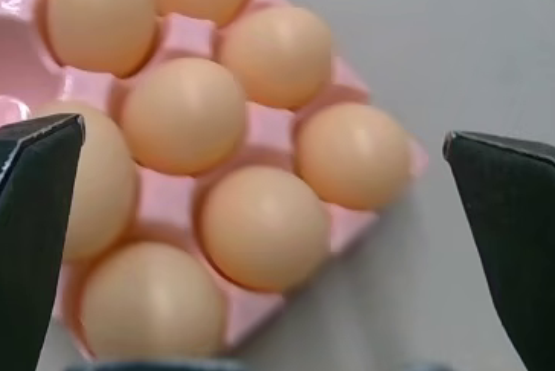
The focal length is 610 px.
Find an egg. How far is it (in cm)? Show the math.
Position in the image: (153, 304)
Endpoints: (81, 301), (224, 301)
Span in pixels = 224 − 81 = 143 px
Actual span ≈ 4.1 cm
Distance = focal length × actual span ÷ span in pixels = 610 × 4.1 ÷ 143 = 17.5 cm
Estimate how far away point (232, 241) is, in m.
0.184
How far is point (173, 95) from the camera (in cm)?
19.7
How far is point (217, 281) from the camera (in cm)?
18.3
